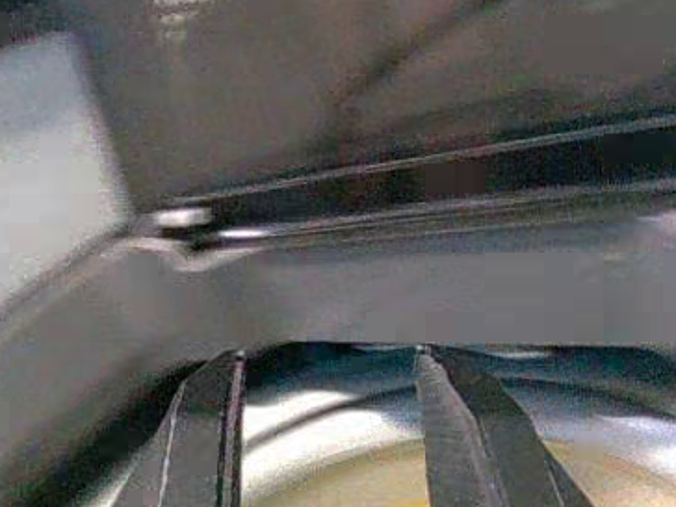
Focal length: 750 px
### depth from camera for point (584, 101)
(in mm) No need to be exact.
Depth: 359mm.

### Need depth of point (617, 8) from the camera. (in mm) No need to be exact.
About 336mm from the camera.

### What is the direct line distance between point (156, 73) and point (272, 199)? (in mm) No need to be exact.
I get 112mm.

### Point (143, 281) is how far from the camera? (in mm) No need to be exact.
The camera is 466mm from point (143, 281).

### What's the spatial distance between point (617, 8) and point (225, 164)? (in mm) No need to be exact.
That's roughly 234mm.

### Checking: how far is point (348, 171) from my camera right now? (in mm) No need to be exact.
It's about 431mm away.

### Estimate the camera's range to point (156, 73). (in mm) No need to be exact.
465mm.

